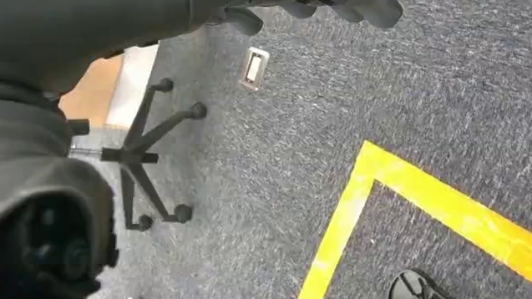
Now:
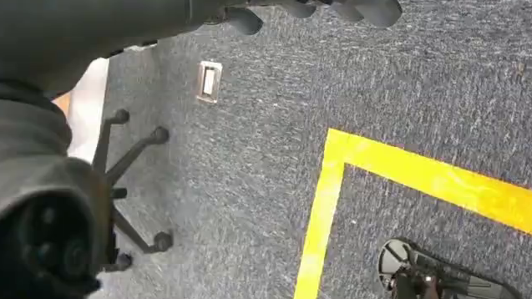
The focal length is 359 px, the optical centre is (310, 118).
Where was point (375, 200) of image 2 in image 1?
[398, 225]
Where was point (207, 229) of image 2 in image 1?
[226, 211]
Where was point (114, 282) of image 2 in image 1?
[132, 240]
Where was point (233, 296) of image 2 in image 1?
[238, 283]
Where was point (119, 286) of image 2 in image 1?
[136, 243]
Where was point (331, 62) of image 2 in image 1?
[379, 73]
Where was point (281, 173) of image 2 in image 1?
[308, 174]
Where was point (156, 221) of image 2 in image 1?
[180, 192]
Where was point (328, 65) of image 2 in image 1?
[376, 76]
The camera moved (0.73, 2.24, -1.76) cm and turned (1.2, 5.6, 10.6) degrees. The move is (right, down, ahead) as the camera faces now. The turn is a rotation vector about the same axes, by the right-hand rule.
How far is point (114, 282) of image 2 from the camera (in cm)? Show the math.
Same point in image 1: (132, 240)
Lens distortion: small
With the camera's turn undone = (132, 240) rotated by (-1.2, -5.6, -10.6) degrees = (113, 291)
Disparity in y = 291 - 282 = 9 px, too small to triangulate
Estimated depth ≈ 139.4 cm
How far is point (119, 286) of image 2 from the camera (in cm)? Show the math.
Same point in image 1: (136, 243)
Lens distortion: small
With the camera's turn undone = (136, 243) rotated by (-1.2, -5.6, -10.6) degrees = (118, 293)
Disparity in y = 293 - 286 = 7 px, too small to triangulate
Estimated depth ≈ 136.8 cm
